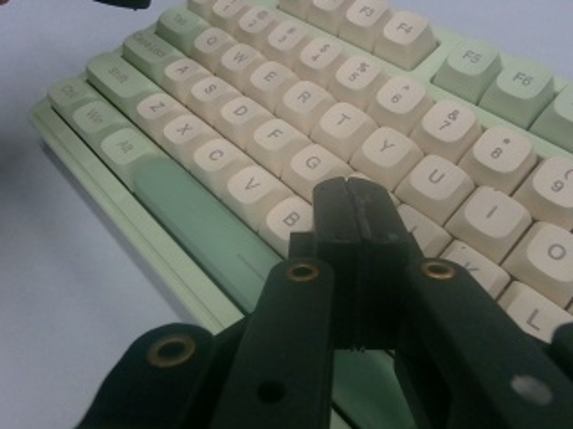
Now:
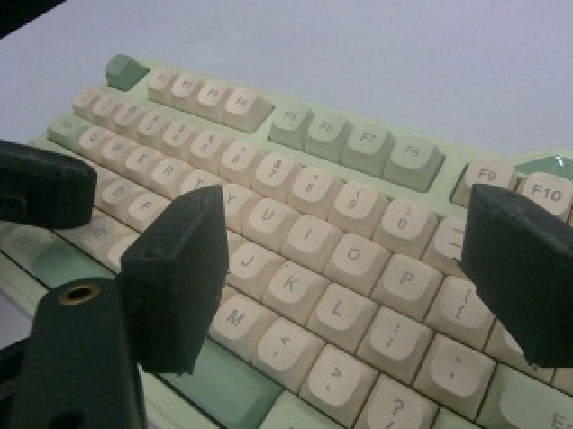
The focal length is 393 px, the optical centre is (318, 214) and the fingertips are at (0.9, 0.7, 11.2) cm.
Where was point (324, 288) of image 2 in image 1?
[504, 288]
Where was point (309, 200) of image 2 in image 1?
[494, 170]
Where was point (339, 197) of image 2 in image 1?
[540, 174]
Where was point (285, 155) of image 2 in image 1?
[461, 106]
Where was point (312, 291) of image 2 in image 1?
[496, 287]
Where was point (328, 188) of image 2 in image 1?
[524, 159]
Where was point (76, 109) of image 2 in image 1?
[191, 3]
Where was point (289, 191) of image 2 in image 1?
[466, 152]
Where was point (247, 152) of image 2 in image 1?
[412, 93]
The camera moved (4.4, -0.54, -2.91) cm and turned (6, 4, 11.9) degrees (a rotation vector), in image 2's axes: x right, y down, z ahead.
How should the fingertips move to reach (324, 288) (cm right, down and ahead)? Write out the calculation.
Same point in image 1: (504, 288)
Lens distortion: small
Without the rotation = (504, 288) rotated by (-6, -4, -11.9) degrees = (490, 291)
Shift in x = 490 − 324 = 166 px
Pixels from centre = 490 − 318 = 172 px
Depth = (focal length × move right − pixels from centre × move ahead) / shift = (393 × 4.4 − 172 × (-2.91)) / 166 = (1729.2 − (-500.52)) / 166 = 2229.72 / 166 = 13.4 cm
Right of the camera = (x − centre x) × depth / focal length = (324 − 318) × 13.4 / 393 = 0.2 cm
Down from the camera = (y − centre y) × depth / focal length = (288 − 214) × 13.4 / 393 = 2.5 cm
Offset = (right, down, depth) − fingertips = (0.2, 2.5, 13.4) − (0.9, 0.7, 11.2) = (-0.7, 1.8, 2.2) cm
Between the fingers? no
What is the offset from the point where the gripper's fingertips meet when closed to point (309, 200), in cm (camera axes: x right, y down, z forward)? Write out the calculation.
Same point in image 1: (494, 170)
Lens distortion: small
Without the rotation = (494, 170) rotated by (-6, -4, -11.9) degrees = (452, 181)
Shift in x = 452 − 309 = 143 px
Pixels from centre = 452 − 318 = 134 px
Depth = (focal length × move right − pixels from centre × move ahead) / shift = (393 × 4.4 − 134 × (-2.91)) / 143 = (1729.2 − (-389.94)) / 143 = 2119.14 / 143 = 14.8 cm
Right of the camera = (x − centre x) × depth / focal length = (309 − 318) × 14.8 / 393 = -0.3 cm
Down from the camera = (y − centre y) × depth / focal length = (200 − 214) × 14.8 / 393 = -0.5 cm
Offset = (right, down, depth) − fingertips = (-0.3, -0.5, 14.8) − (0.9, 0.7, 11.2) = (-1.2, -1.2, 3.6) cm
Between the fingers? no
